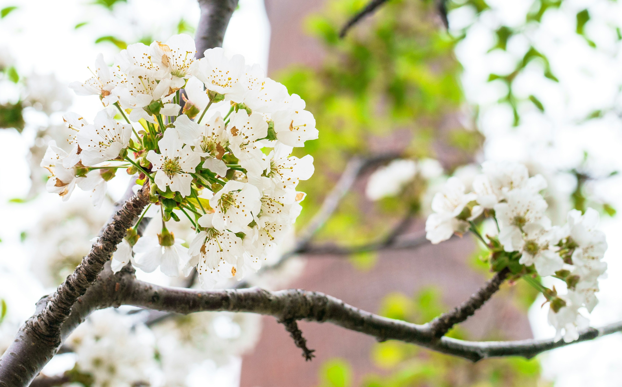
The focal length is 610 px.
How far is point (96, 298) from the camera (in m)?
0.286
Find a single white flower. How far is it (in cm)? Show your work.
Location: (213, 249)
Endpoints: (207, 286), (214, 214)
Size in the image = √((214 - 207)² + (286 - 214)²) = 72 px
Real size ≈ 3.3 cm
Depth = focal length · real size / size in the image = 610 · 3.3 / 72 = 28.0 cm
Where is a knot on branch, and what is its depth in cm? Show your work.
Location: (298, 338)
Endpoints: (285, 319), (311, 359)
Size in the image = √((311 - 285)² + (359 - 319)²) = 48 px
Real size ≈ 2.5 cm
Depth = focal length · real size / size in the image = 610 · 2.5 / 48 = 31.8 cm
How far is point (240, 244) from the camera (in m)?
0.283
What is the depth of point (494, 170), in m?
0.373
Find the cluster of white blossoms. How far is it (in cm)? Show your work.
Location: (192, 155)
Endpoints: (74, 83), (293, 222)
Size in the image = √((293 - 74)² + (222 - 83)²) = 259 px
Real size ≈ 11.5 cm
Depth = focal length · real size / size in the image = 610 · 11.5 / 259 = 27.1 cm
